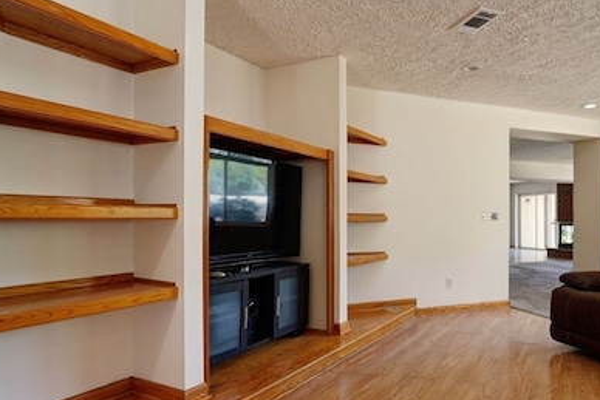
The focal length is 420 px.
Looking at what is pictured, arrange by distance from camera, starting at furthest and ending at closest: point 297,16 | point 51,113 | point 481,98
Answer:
1. point 481,98
2. point 297,16
3. point 51,113

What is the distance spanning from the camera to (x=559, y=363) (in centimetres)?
285

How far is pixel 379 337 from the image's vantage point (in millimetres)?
3698

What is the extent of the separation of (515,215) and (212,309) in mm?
13436

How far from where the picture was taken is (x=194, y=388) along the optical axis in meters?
2.30

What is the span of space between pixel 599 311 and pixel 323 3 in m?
2.93

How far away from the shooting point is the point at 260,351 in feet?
10.4

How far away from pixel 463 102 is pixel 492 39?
6.07 feet

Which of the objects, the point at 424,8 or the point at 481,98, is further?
the point at 481,98

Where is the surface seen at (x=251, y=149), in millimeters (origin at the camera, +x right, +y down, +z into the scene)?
(-345, -391, 3405)

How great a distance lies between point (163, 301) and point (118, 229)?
0.49 meters

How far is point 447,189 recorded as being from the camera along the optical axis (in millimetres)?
4817

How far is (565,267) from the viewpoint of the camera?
845 cm

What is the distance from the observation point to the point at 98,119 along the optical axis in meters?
2.04

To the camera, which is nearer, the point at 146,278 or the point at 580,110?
the point at 146,278

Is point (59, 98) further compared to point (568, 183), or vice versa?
point (568, 183)

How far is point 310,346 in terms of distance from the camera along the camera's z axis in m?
3.24

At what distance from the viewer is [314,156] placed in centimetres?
343

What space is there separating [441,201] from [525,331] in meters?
1.71

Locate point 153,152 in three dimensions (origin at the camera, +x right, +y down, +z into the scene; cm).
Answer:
(-76, -25, 245)

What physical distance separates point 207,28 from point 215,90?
49cm

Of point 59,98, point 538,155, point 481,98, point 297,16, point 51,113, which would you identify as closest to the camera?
point 51,113

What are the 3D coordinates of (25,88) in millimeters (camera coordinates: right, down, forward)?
(-1246, -513, 2239)
